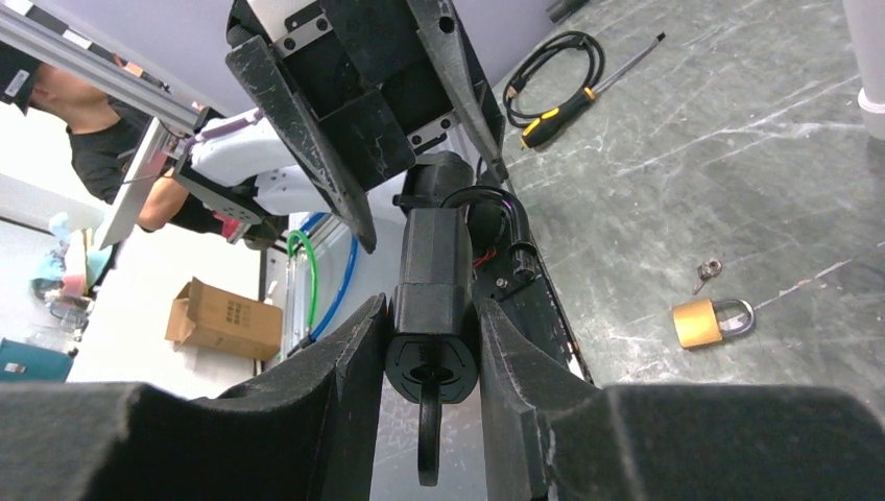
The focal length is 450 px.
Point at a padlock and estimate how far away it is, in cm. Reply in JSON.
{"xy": [698, 331], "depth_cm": 36.1}
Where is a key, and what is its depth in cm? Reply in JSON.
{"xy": [711, 268], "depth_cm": 38.4}
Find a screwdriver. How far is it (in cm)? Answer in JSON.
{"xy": [548, 124], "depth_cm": 57.0}
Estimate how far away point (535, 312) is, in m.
0.50
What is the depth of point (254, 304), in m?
2.81
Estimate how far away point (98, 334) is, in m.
2.36
